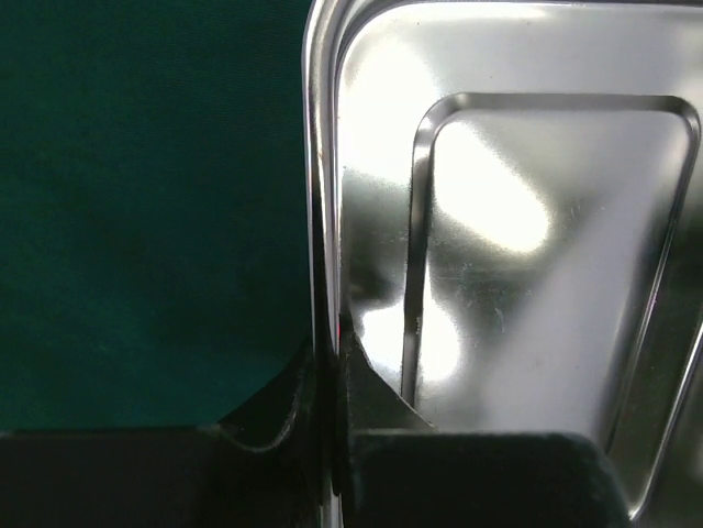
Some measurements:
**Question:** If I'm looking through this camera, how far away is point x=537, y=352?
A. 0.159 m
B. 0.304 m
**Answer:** A

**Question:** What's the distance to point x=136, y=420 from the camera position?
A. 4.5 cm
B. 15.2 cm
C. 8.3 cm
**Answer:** B

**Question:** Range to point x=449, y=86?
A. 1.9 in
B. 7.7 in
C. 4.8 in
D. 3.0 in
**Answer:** C

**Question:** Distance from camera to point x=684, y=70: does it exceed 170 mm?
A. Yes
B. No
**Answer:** B

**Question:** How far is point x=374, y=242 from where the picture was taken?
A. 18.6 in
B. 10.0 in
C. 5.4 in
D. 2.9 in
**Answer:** C

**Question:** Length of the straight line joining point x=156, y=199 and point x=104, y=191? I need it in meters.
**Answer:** 0.015 m

